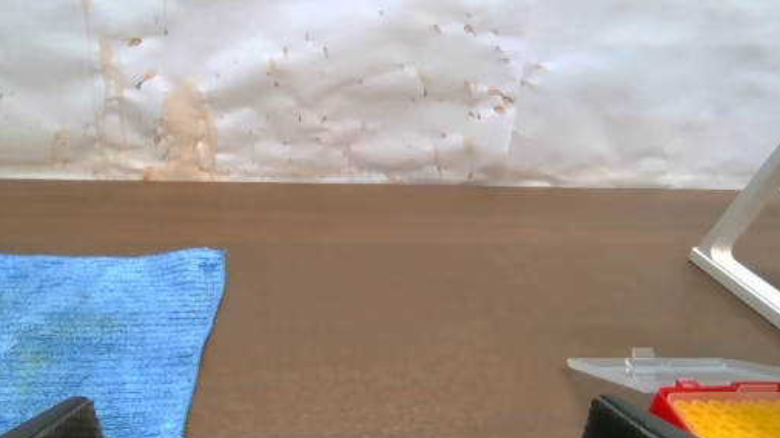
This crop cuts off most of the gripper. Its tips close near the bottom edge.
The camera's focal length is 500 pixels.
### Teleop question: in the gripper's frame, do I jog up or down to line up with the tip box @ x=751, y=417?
down

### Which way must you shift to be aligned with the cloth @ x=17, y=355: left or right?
left

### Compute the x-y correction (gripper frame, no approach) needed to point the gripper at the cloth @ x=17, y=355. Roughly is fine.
left by 0.23 meters, then down by 0.15 meters

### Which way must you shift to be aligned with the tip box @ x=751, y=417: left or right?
right

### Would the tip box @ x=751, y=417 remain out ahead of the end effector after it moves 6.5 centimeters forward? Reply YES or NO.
YES

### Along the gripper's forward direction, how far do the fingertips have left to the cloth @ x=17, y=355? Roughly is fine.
0.18 meters

